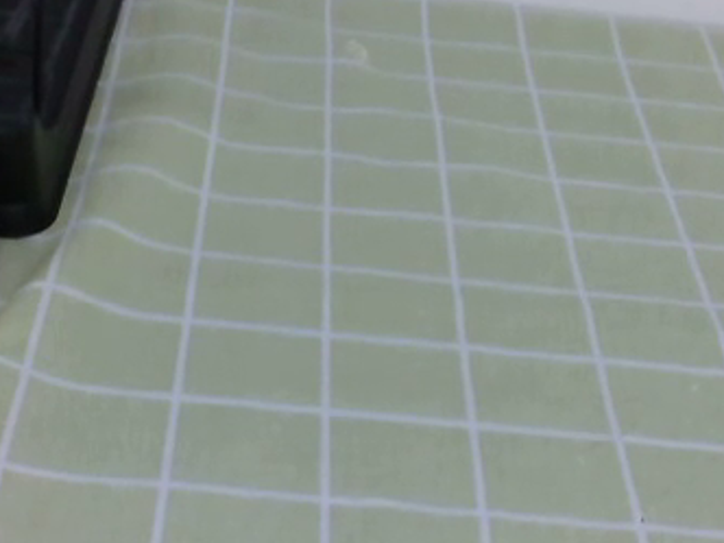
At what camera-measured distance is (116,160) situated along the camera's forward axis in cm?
47.0

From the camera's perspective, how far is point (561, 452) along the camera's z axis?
39.0 centimetres

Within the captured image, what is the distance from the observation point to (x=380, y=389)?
398 millimetres

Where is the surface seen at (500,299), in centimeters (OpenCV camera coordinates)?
(4.7, 1.0, 44.4)

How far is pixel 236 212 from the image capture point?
1.506ft

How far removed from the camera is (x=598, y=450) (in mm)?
393

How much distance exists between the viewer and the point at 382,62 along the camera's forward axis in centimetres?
56.1

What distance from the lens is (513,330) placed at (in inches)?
17.04

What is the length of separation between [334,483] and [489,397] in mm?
65

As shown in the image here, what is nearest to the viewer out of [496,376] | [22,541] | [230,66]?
[22,541]

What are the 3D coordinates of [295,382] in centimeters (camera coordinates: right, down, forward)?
(-2.0, 3.4, 39.5)

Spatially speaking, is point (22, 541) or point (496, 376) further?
point (496, 376)

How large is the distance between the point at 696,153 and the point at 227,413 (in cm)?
25.3

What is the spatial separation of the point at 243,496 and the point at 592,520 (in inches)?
3.91

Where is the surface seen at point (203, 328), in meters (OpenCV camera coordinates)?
(-0.049, 0.018, 0.407)

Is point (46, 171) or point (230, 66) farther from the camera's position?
point (230, 66)

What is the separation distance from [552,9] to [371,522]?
341mm

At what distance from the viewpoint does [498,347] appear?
424 mm

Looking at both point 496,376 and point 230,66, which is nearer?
point 496,376

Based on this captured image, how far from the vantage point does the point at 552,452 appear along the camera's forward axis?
38.9 cm

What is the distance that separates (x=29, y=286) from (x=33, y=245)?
24mm

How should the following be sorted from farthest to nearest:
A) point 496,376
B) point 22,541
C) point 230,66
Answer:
point 230,66, point 496,376, point 22,541

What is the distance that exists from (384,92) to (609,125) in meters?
0.09
